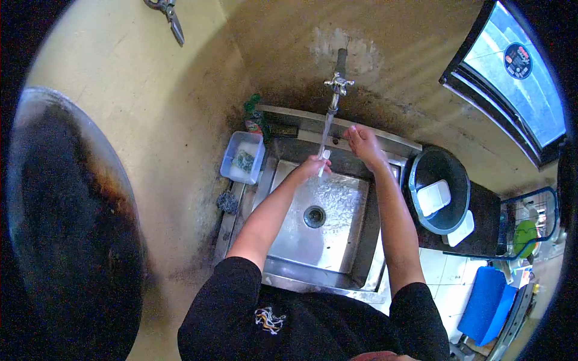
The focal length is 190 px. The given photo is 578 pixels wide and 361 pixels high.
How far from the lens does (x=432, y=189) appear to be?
62.1 cm

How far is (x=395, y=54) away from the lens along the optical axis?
322 millimetres

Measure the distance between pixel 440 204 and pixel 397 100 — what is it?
1.633 feet

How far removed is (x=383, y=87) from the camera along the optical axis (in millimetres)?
457

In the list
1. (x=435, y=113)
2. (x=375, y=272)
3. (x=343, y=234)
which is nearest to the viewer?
(x=435, y=113)

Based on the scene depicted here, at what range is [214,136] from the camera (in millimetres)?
508

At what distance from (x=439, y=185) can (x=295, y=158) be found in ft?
2.383

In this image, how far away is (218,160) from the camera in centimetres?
56.6

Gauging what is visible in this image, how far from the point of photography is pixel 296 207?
2.858 feet

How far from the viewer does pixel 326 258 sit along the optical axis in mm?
813

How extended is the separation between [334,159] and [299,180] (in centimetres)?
43.1

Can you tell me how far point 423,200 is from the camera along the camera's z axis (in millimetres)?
618

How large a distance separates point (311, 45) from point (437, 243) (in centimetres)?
96.9

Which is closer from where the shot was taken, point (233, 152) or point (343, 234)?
point (233, 152)

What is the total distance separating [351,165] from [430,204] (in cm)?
44.1

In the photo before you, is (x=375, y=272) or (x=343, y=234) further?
(x=343, y=234)

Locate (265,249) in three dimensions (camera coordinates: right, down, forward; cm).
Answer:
(-5.1, 14.1, 39.8)

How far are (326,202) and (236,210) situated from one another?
0.431 metres

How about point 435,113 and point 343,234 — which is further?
point 343,234

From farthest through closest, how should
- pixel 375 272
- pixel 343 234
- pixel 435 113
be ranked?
pixel 343 234
pixel 375 272
pixel 435 113

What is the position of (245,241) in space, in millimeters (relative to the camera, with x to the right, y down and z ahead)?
(-90, 115, 367)

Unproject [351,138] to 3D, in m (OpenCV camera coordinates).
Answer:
(0.153, -0.117, 0.417)

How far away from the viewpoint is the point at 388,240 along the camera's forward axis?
1.172 ft
